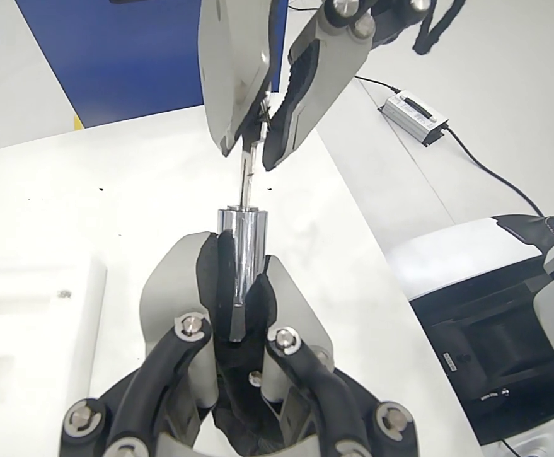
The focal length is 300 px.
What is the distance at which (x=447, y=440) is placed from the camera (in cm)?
30.6

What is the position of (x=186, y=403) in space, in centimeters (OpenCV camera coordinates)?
(-2.5, 4.9, 7.7)

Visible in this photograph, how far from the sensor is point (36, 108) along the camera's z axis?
4.485 ft

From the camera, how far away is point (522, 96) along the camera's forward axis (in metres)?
1.699

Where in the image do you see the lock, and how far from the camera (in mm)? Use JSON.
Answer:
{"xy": [242, 252], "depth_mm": 108}

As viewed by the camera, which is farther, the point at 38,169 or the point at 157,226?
the point at 38,169

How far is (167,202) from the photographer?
435mm

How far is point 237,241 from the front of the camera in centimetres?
10.9

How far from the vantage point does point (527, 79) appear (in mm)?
1790

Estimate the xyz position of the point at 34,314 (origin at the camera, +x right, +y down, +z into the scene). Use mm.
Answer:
(-276, 96, 301)

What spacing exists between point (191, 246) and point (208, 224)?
0.325 metres

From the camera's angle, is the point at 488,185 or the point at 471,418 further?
the point at 488,185

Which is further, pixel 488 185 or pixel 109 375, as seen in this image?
pixel 488 185

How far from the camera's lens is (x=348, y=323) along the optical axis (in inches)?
14.41

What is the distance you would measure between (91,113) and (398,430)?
0.679 metres

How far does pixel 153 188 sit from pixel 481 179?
1392mm

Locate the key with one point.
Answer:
[249,165]

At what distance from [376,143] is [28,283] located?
55.03 inches

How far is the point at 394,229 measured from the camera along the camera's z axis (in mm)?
1186
